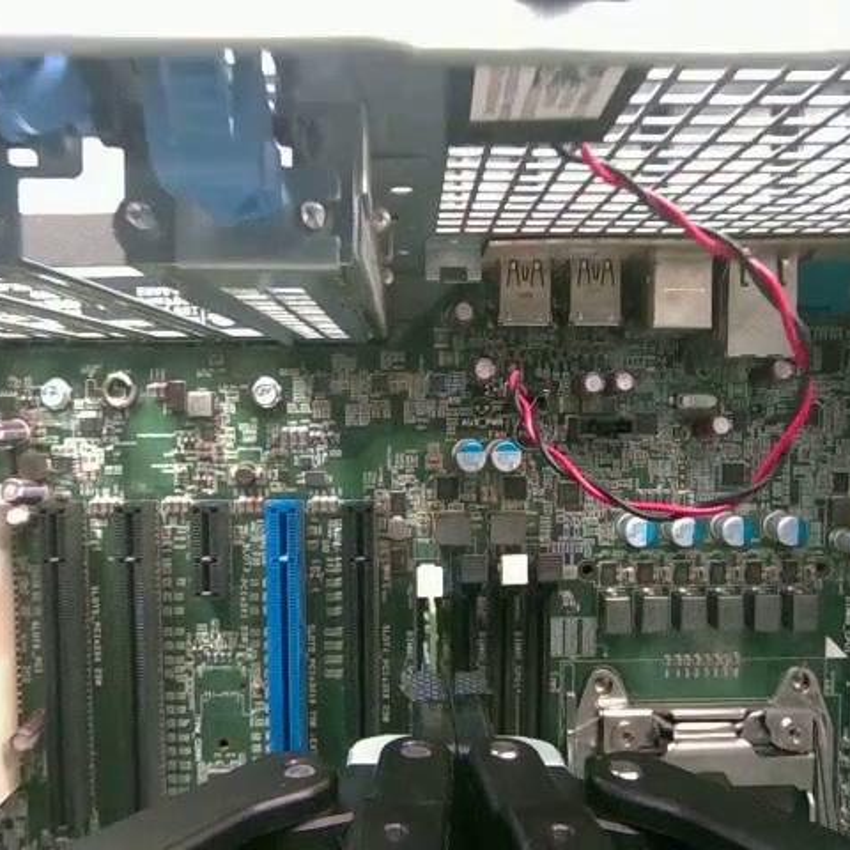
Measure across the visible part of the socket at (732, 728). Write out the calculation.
Physical size ≈ 7.1 cm
Edges: (584, 695), (834, 751)
Apparent size = √((834 − 584)² + (751 − 695)²) = 256 px
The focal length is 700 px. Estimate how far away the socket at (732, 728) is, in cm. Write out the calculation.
Distance = focal length × physical size / apparent size = 700 × 7.1 / 256 = 19.4 cm
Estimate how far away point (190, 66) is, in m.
0.06
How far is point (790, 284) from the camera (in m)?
0.16
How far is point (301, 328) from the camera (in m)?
0.15
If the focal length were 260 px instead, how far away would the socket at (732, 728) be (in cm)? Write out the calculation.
Distance = focal length × physical size / apparent size = 260 × 7.1 / 256 = 7.2 cm
